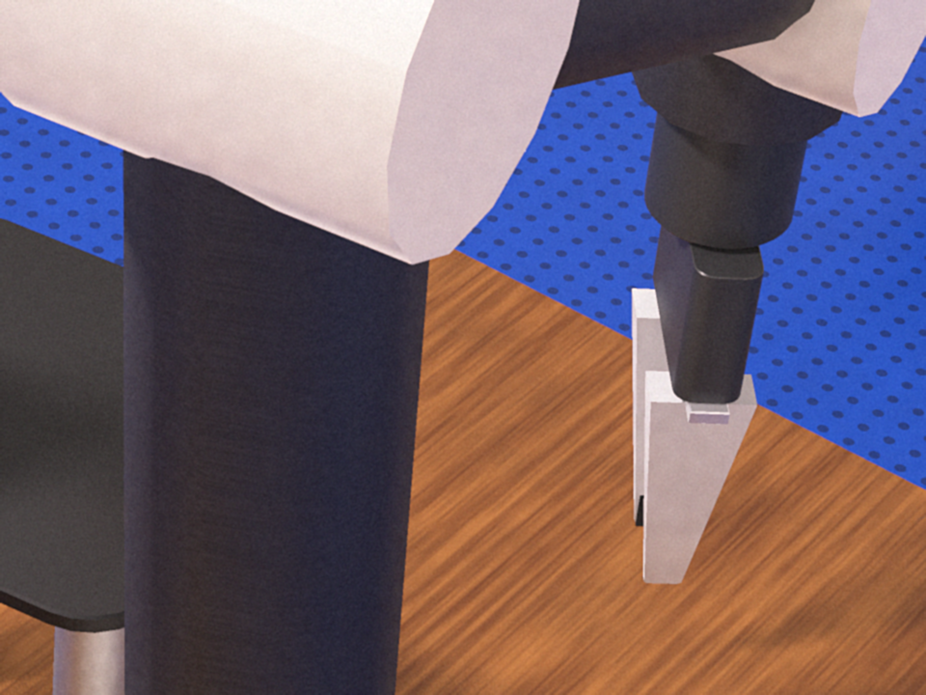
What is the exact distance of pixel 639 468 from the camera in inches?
54.78

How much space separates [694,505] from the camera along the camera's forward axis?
4.416 ft

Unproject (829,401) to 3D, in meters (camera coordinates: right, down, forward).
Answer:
(0.328, 0.048, 2.941)

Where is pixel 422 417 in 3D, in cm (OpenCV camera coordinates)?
(-1.9, 3.4, 158.7)

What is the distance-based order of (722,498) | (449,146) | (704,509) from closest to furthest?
(449,146) → (704,509) → (722,498)

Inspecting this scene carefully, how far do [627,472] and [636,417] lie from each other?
19.9cm

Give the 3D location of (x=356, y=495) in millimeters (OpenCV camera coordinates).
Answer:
(-29, 41, 901)

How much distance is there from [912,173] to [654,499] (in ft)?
6.378

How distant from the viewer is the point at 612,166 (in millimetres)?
3194

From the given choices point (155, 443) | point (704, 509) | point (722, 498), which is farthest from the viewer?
point (722, 498)

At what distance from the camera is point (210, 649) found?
0.933 metres

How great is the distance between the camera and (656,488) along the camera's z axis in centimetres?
133.7

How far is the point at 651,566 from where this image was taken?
1.374 meters

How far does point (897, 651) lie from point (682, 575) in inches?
6.25

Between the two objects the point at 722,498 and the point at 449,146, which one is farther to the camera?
the point at 722,498

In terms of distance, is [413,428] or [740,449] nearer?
[413,428]

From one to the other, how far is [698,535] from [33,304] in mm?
301

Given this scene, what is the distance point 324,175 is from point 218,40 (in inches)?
1.60

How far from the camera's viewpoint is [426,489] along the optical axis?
154.5 cm

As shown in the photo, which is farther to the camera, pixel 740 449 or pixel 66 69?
pixel 740 449

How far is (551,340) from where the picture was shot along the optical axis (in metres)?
1.644

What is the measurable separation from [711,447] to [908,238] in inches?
73.39

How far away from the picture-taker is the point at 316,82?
0.769 m
